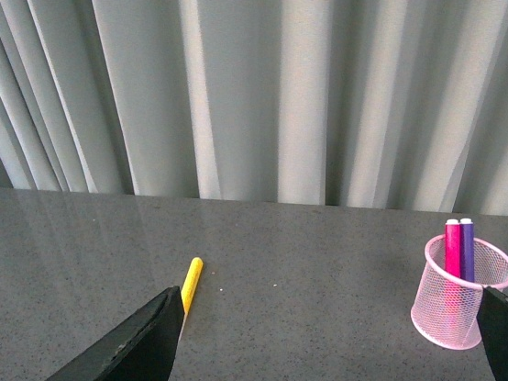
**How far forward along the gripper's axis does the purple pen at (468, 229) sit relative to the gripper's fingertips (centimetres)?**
The purple pen at (468, 229): 25.0 cm.

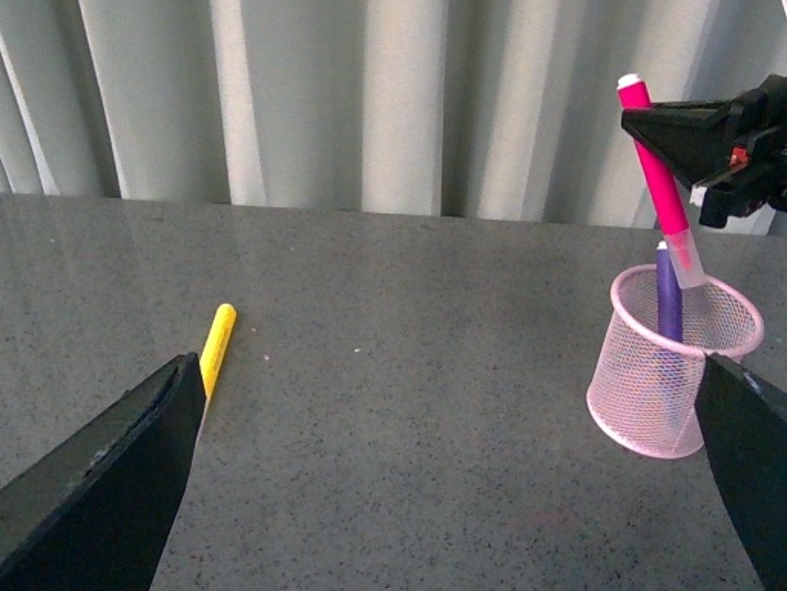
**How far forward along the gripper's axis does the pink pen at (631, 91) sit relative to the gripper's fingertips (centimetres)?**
The pink pen at (631, 91): 23.7 cm.

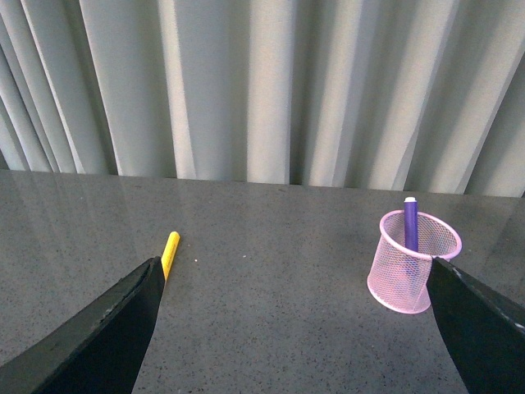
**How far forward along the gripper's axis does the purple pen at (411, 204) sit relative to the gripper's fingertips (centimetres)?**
The purple pen at (411, 204): 26.4 cm.

